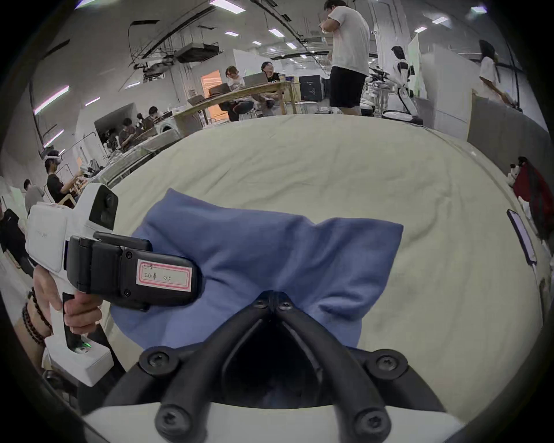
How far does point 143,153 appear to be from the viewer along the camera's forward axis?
1.286 metres

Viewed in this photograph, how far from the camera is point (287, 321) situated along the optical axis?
0.071 meters

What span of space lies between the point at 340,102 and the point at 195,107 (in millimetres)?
1771

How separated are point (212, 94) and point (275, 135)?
78.41 inches

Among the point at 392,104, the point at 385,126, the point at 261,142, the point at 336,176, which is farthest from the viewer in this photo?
the point at 392,104

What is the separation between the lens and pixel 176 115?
178.2cm

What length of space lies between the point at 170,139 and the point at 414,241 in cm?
232.4

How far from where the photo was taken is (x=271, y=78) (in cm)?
161.1

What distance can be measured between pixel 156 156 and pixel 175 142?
1.201 meters

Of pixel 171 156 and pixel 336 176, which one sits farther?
pixel 171 156

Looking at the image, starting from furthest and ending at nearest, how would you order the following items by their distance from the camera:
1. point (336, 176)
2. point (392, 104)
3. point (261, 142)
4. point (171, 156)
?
point (392, 104), point (171, 156), point (261, 142), point (336, 176)

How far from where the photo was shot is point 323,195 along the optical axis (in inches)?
8.86

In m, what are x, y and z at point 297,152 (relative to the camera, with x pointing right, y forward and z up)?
(0.047, 0.359, 0.162)

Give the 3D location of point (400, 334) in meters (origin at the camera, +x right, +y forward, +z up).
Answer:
(0.100, 0.088, -0.092)

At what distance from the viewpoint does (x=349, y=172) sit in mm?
265

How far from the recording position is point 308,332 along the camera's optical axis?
0.204ft

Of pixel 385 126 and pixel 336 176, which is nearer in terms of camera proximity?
pixel 336 176

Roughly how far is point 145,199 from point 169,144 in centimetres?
185.4

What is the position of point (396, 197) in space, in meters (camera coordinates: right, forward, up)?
(0.178, 0.202, 0.036)

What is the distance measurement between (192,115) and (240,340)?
9.883 feet

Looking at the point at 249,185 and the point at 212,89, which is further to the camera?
the point at 212,89

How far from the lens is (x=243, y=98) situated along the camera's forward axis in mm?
2132

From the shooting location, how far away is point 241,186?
0.279 meters
